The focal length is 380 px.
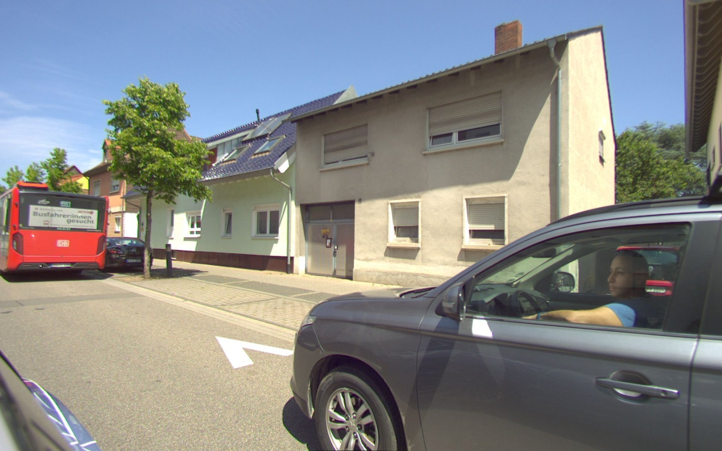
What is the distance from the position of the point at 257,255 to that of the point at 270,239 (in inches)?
44.1

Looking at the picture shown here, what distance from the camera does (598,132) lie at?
1330cm

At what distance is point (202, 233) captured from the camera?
65.5 feet

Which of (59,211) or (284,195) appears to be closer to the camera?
(59,211)

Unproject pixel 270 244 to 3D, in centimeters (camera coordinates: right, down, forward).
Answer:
(-357, 82, 1587)

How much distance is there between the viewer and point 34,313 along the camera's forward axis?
6.98m

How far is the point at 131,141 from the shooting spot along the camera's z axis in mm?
12357

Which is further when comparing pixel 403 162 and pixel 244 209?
pixel 244 209

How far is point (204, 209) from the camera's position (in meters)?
19.9

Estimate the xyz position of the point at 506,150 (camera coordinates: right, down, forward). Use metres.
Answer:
(3.86, -1.83, 9.59)

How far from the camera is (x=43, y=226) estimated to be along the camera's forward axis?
1130 centimetres

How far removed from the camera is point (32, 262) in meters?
11.1

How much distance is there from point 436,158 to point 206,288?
7.62 meters

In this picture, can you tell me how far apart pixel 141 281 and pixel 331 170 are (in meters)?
7.54

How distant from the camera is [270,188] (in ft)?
52.5

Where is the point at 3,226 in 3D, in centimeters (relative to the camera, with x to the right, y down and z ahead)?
(-1147, 8, 1224)

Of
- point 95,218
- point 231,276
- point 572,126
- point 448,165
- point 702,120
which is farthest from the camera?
point 702,120

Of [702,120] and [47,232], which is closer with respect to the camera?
[47,232]

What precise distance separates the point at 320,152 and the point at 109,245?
7.85m

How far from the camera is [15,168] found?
39.1 meters

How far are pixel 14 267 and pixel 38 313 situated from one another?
5444 mm

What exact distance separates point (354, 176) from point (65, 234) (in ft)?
30.4

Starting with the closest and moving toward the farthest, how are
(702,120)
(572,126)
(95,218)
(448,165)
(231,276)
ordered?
(572,126) < (448,165) < (95,218) < (231,276) < (702,120)
